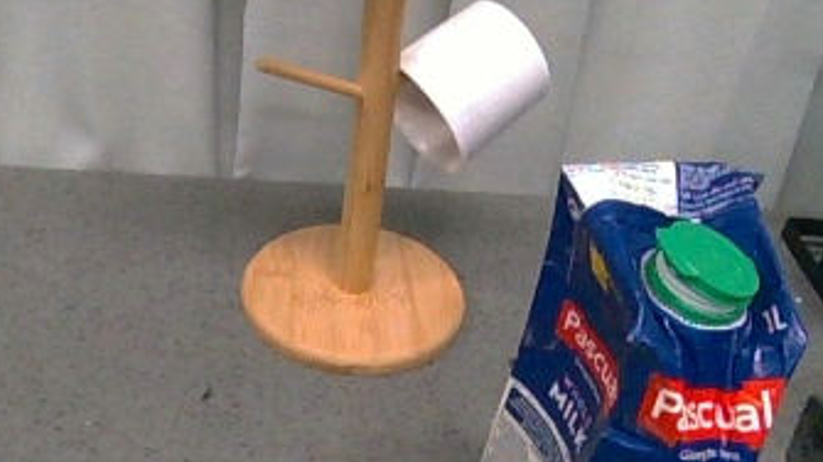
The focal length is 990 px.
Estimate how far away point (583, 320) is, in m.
0.322
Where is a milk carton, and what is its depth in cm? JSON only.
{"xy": [662, 347], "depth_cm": 27.1}
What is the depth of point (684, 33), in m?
0.640
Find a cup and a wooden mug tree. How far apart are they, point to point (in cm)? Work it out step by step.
Cup: at (475, 72), depth ≈ 49.8 cm
Wooden mug tree: at (345, 293), depth ≈ 57.3 cm
Offset in the image plane ≈ 13.1 cm
Depth offset = 57.3 - 49.8 = 7.5 cm
Straight-line distance = √(offset in the image plane² + depth offset²) = √(13.1² + 7.5²) = 15.1 cm
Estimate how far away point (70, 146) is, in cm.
69.5
